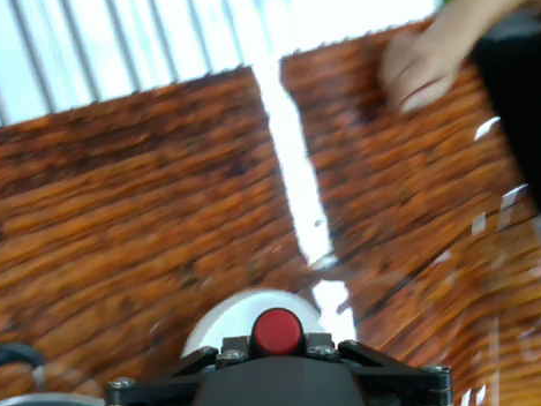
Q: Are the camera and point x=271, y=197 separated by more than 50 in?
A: no
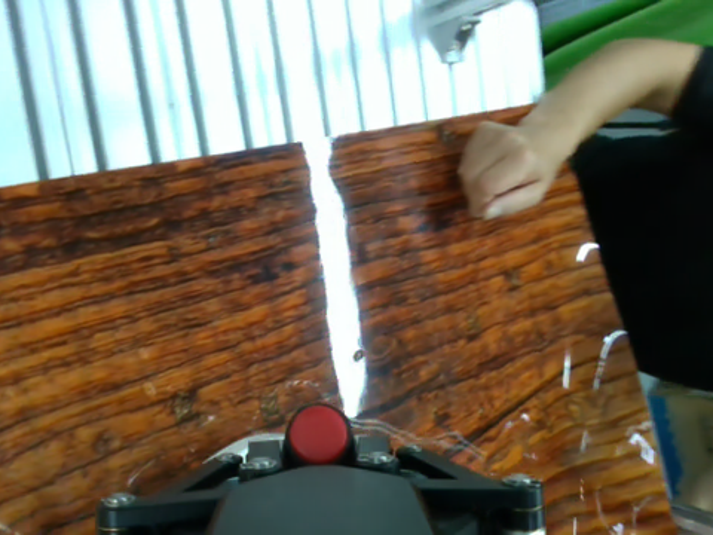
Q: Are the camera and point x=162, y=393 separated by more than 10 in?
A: yes
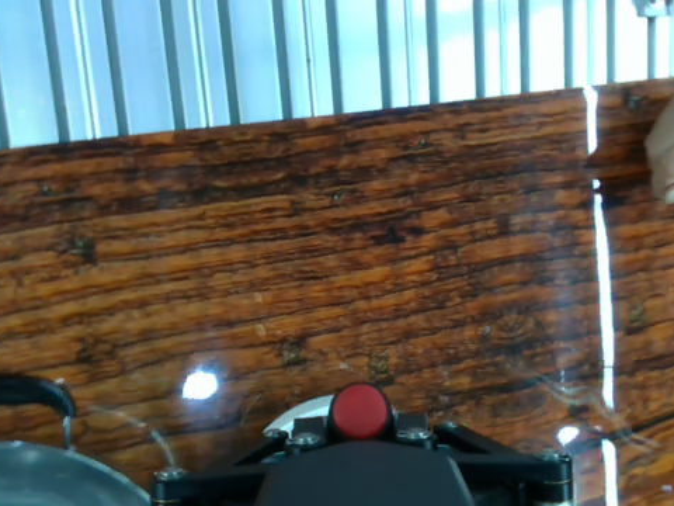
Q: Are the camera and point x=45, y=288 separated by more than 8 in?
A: yes
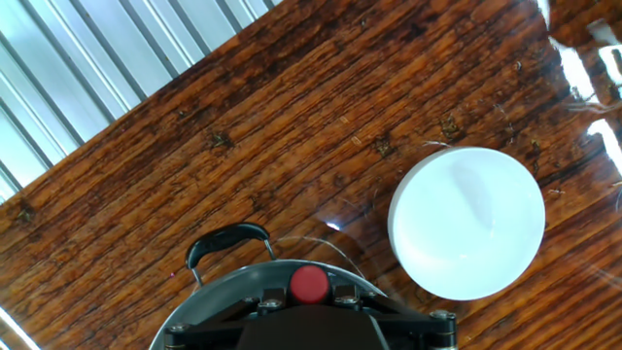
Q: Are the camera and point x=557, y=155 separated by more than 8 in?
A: yes
